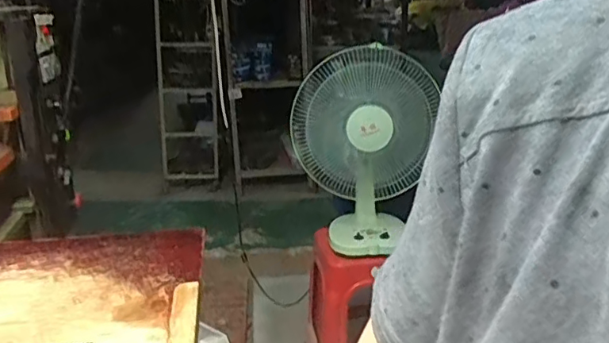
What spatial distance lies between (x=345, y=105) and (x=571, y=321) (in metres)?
1.294

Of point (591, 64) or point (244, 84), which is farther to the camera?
point (244, 84)

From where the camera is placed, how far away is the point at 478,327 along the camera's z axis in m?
0.266

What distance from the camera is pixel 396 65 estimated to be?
1474 mm

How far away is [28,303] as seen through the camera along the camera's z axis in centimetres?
78.1

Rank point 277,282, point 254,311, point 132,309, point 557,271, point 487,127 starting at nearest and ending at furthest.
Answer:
point 557,271, point 487,127, point 132,309, point 254,311, point 277,282

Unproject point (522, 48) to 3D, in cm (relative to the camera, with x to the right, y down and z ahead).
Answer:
(9.3, -5.2, 24.2)

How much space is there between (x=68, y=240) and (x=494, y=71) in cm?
87.2

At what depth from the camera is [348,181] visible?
5.367ft

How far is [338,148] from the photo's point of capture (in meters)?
1.571

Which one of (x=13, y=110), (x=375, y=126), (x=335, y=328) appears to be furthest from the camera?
(x=335, y=328)

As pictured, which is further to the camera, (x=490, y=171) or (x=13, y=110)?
(x=13, y=110)

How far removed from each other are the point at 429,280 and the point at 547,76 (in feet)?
0.386

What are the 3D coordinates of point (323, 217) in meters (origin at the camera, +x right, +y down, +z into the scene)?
(0.099, 0.237, 2.907)

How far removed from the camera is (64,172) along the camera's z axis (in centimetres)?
128.3

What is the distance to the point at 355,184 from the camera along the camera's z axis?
1.653m

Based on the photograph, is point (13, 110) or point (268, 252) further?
point (268, 252)

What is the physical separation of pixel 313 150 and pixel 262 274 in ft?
3.390

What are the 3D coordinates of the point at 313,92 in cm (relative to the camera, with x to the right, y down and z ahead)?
(2.4, -20.5, 147.8)

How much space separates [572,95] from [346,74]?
123.5 centimetres

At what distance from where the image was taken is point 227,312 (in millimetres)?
2223

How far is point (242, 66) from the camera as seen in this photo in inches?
107.25

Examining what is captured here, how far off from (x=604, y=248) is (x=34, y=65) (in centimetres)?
117.4
